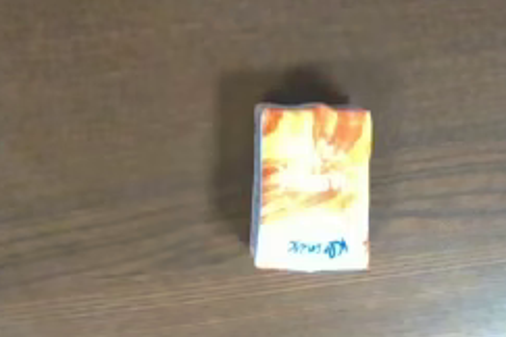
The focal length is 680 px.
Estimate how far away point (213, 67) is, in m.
0.332
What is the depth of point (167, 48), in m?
0.329
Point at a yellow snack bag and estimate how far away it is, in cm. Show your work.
Position in the image: (315, 138)
Edge pixels: (308, 271), (314, 105)
Size in pixels = √((314 - 308)² + (271 - 105)²) = 166 px
Actual size ≈ 7.6 cm
Distance = focal length · actual size / size in pixels = 680 · 7.6 / 166 = 31.1 cm
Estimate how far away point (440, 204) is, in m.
0.346
